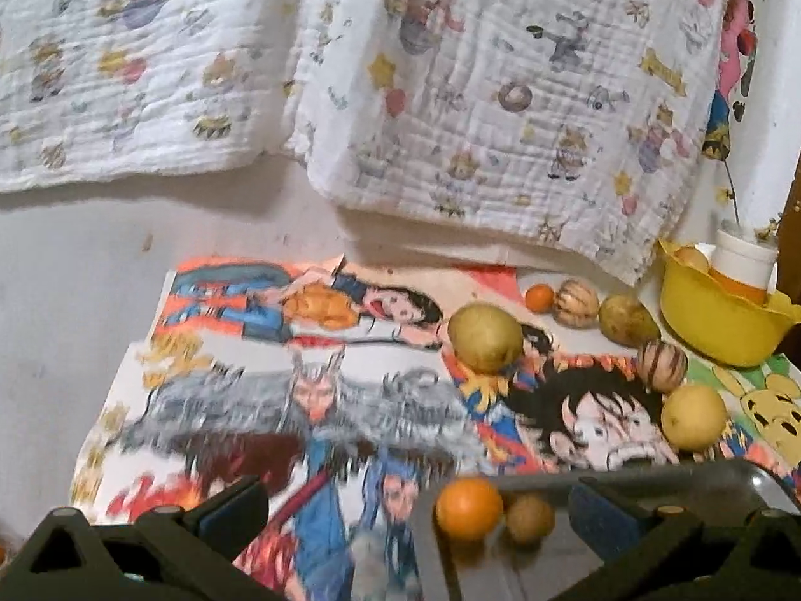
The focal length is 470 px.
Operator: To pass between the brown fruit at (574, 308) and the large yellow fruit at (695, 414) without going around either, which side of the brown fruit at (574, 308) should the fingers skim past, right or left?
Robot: right
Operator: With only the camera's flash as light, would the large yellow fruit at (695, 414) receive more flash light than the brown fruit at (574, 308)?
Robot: yes
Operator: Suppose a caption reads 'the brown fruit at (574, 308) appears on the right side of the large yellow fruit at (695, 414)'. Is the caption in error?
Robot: yes
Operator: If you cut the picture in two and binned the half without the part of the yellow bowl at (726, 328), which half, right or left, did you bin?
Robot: left
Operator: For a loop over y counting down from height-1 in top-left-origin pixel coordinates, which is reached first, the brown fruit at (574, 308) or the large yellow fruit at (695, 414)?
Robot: the large yellow fruit
